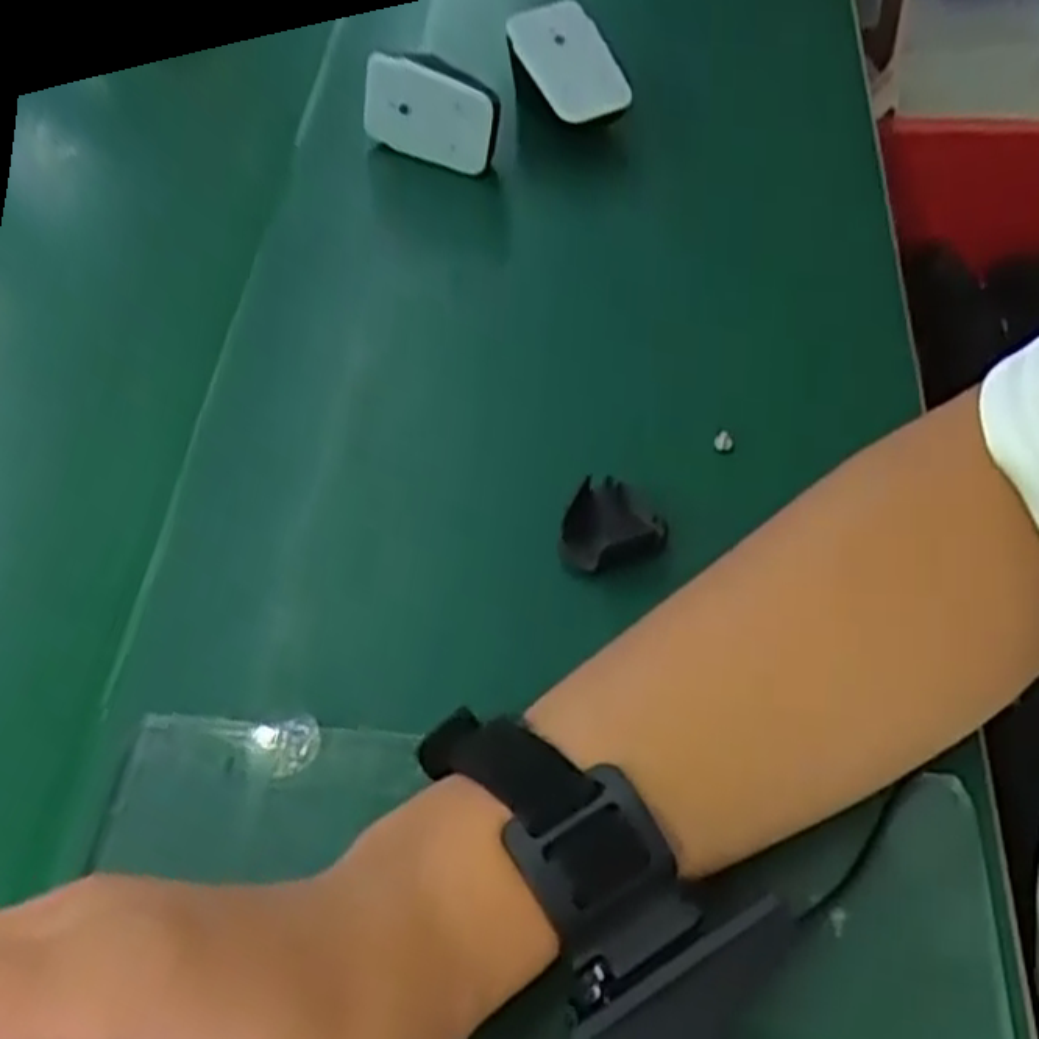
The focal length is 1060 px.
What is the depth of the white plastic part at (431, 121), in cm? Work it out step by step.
Opposite edges: (363, 113), (499, 113)
Actual size ≈ 6.7 cm
Apparent size = 499 − 363 = 136 px
Depth = focal length × actual size / apparent size = 1060 × 6.7 / 136 = 52.2 cm
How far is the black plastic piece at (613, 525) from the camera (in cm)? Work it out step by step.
Opposite edges: (560, 525), (668, 525)
Actual size ≈ 4.0 cm
Apparent size = 668 − 560 = 108 px
Depth = focal length × actual size / apparent size = 1060 × 4.0 / 108 = 39.3 cm
